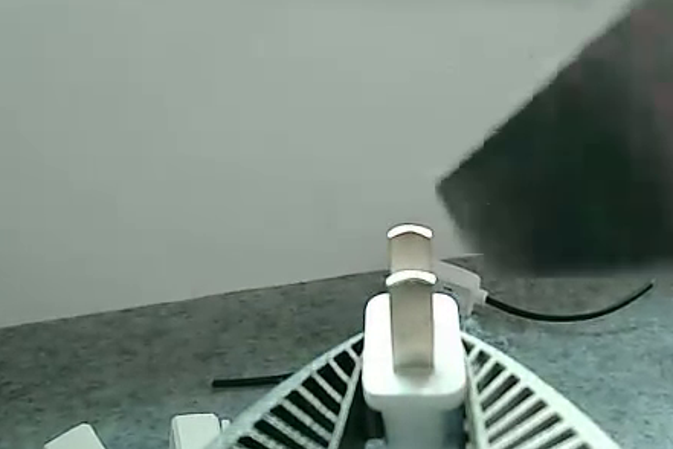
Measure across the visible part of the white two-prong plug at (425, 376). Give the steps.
Real span ≈ 1.7 cm
Endpoints: (362, 376), (466, 376)
Span in pixels = 466 − 362 = 104 px
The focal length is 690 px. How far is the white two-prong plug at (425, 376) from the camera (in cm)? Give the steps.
Distance from the camera = focal length × real span ÷ span in pixels = 690 × 1.7 ÷ 104 = 11.3 cm
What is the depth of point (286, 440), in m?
0.101
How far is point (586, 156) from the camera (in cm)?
6.4
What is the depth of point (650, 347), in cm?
46.6
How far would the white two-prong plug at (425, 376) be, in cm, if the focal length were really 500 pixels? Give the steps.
Distance from the camera = focal length × real span ÷ span in pixels = 500 × 1.7 ÷ 104 = 8.2 cm
